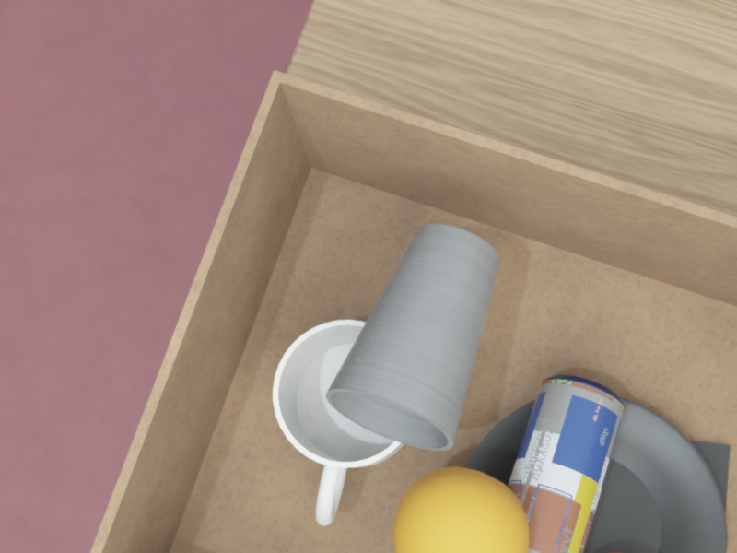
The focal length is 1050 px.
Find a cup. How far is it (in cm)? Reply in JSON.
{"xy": [420, 341], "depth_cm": 54.6}
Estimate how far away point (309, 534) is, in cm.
69.0
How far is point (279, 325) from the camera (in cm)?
71.5
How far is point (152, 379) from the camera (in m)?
1.574
